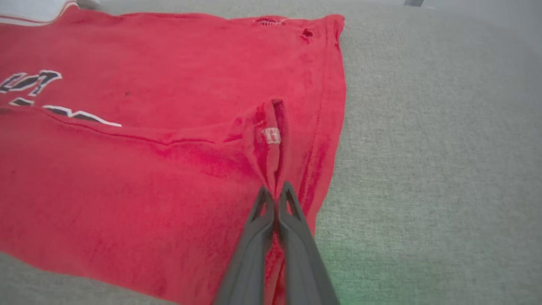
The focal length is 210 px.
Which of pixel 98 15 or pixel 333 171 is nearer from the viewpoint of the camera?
pixel 333 171

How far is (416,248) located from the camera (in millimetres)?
118

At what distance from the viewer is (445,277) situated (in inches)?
4.40

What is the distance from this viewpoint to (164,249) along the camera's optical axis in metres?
0.11

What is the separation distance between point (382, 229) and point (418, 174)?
0.156 feet

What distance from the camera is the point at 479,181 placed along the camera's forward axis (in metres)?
0.14

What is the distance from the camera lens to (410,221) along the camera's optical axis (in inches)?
4.91

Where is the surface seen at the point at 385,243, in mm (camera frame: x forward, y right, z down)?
(119, 67, 53)

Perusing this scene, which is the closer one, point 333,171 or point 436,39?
point 333,171

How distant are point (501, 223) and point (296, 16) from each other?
246 mm

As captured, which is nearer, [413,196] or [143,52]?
[413,196]

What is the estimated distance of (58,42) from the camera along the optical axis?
179 mm

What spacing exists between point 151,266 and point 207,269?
31mm

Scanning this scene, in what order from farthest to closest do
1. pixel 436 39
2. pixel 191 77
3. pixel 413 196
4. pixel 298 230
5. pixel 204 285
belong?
pixel 436 39 > pixel 191 77 > pixel 413 196 > pixel 204 285 > pixel 298 230

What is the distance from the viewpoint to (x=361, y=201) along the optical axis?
0.426 feet

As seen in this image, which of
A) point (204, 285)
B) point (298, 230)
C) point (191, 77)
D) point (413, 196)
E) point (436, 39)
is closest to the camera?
point (298, 230)

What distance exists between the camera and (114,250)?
0.371 ft

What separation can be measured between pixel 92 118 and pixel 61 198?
56mm

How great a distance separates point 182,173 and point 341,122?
0.367 ft

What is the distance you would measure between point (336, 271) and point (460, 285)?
0.227 feet

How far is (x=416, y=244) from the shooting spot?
11.9 centimetres

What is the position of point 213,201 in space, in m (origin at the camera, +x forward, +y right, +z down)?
(0.122, -0.033, 0.029)

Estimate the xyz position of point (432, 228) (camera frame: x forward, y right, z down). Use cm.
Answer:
(12.3, 9.8, 4.6)
